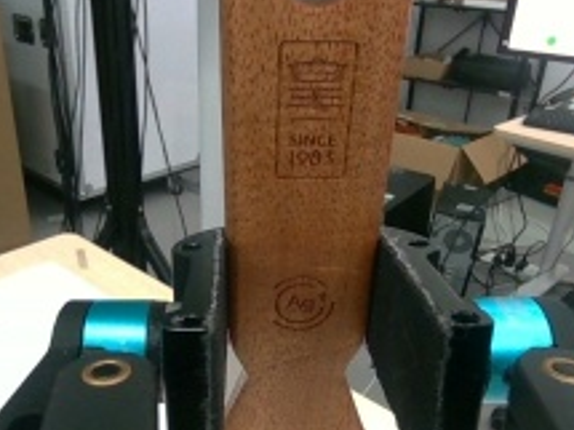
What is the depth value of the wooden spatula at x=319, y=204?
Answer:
about 9.0 cm
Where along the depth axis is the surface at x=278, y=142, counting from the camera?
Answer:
about 8.7 cm
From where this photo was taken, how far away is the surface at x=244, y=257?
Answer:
about 9.2 cm
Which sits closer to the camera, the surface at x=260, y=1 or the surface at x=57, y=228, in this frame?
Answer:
the surface at x=260, y=1
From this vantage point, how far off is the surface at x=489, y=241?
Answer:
about 244.2 cm
